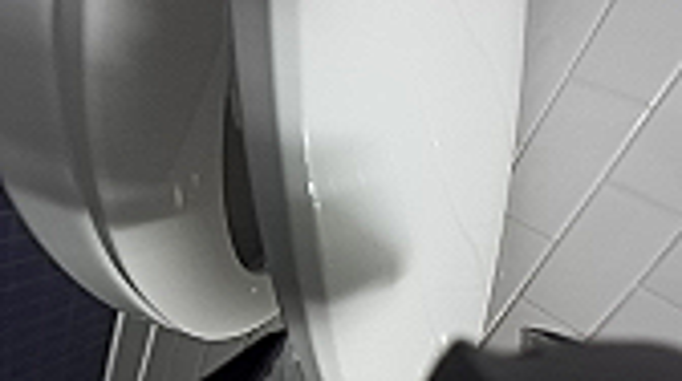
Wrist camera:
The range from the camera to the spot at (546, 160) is 40.0 cm.
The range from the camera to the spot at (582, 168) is 38.4 cm.
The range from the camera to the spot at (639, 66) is 35.1 cm.
